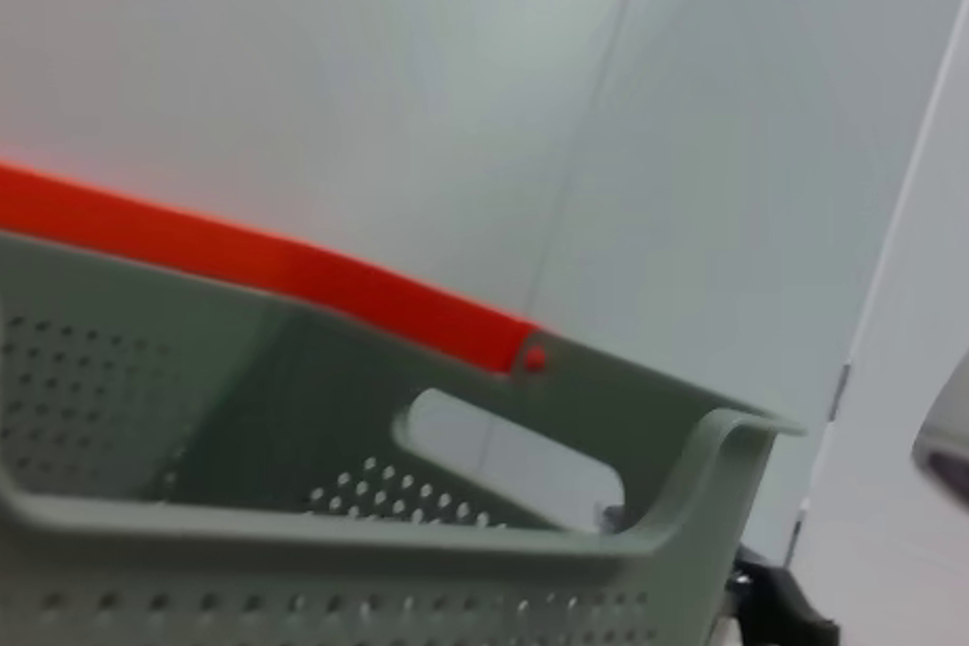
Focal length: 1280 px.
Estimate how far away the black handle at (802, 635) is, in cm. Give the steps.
Real size ≈ 4.1 cm
Edge pixels: (743, 642), (838, 631)
Size in pixels = √((838 − 743)² + (642 − 631)²) = 96 px
Depth = focal length × real size ÷ size in pixels = 1280 × 4.1 ÷ 96 = 54.7 cm
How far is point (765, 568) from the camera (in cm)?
55.1
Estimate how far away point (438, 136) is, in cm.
60.7
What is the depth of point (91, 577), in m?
0.22
